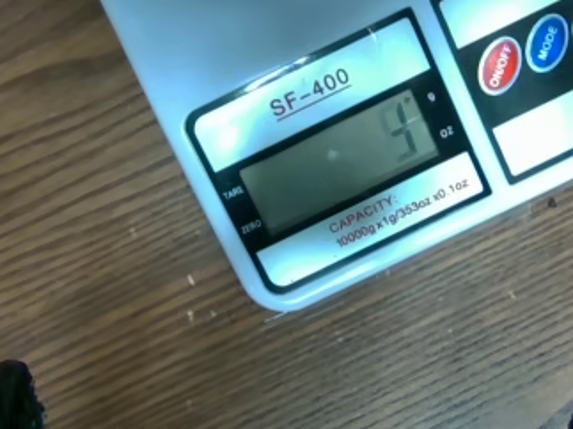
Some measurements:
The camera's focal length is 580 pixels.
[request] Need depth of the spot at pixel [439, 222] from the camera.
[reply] 15.9 centimeters
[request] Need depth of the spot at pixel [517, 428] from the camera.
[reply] 17.6 centimeters
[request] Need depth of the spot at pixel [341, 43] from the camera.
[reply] 15.2 centimeters
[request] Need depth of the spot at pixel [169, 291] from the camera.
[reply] 17.9 centimeters
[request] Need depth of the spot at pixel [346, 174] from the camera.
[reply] 15.7 centimeters
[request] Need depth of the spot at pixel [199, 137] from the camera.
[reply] 15.7 centimeters
